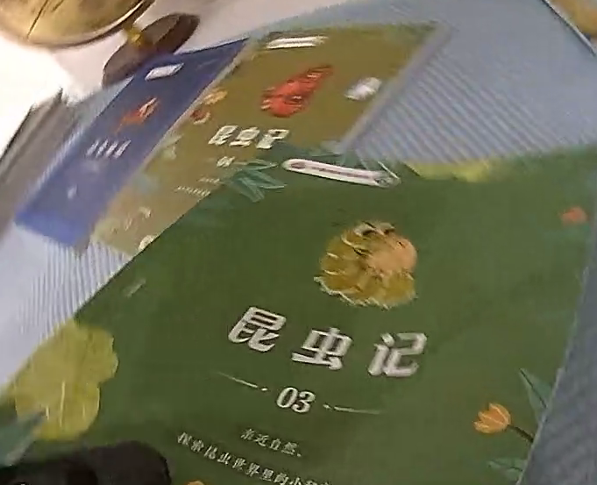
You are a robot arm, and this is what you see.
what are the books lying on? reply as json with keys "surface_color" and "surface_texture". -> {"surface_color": "light blue-grey", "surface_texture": "fine stripes"}
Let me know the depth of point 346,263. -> 19.8 cm
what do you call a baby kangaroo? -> a joey
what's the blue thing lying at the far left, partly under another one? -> it's a blue book or booklet with a small orange picture on its cover.
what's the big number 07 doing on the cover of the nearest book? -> the number on the nearest cover is actually 03, printed below the title.
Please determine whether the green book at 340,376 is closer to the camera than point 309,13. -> Yes
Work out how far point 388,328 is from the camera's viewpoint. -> 16.6 cm
